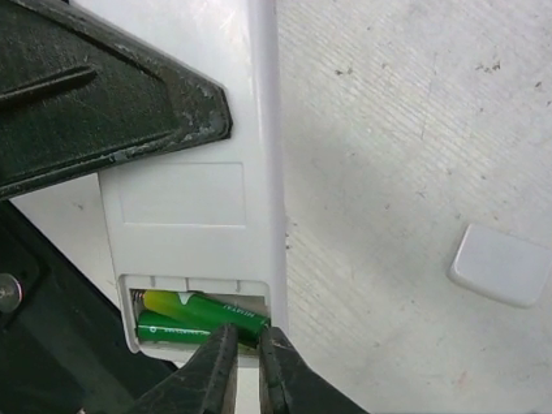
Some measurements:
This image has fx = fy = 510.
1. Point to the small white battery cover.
x=503, y=264
